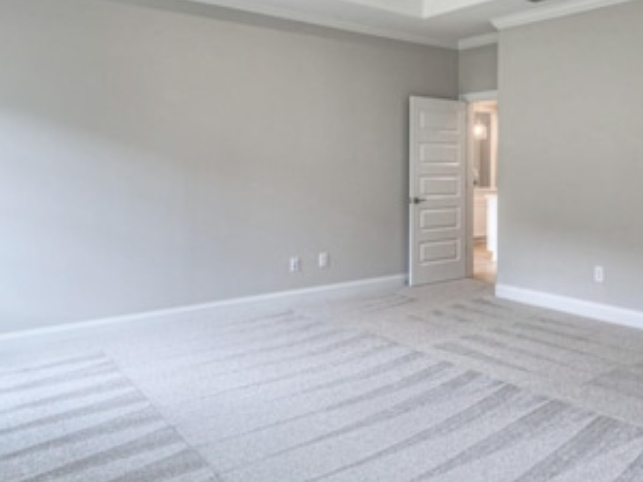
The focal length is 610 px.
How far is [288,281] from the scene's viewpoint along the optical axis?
5.79 metres

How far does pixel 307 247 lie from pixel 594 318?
265 centimetres

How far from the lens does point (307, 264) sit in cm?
588

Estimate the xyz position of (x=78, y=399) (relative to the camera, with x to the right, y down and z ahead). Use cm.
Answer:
(-129, 85, 378)

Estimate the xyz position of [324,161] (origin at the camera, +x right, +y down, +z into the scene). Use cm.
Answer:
(6, -77, 586)

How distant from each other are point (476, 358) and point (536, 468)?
146cm

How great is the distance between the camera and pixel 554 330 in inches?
182

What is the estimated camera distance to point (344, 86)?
5884 mm

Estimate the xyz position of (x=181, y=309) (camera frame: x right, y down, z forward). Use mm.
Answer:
(-1079, 523, 5290)

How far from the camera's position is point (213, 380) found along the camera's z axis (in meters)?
3.97

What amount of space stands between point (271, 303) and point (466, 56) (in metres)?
3.47

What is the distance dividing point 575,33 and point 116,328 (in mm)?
4425

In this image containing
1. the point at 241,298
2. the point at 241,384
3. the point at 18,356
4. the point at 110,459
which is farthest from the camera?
the point at 241,298

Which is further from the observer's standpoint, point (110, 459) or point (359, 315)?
point (359, 315)

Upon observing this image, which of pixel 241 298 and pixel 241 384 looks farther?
pixel 241 298

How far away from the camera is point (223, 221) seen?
541 cm

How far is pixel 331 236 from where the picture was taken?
598 centimetres

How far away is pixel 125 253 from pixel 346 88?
8.12 feet

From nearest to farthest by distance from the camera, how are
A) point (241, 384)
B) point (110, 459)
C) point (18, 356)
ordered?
1. point (110, 459)
2. point (241, 384)
3. point (18, 356)

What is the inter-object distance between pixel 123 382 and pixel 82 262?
1260 millimetres

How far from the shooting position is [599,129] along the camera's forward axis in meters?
4.74

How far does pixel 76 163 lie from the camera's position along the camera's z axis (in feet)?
15.7

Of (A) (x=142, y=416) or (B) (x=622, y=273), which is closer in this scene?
(A) (x=142, y=416)
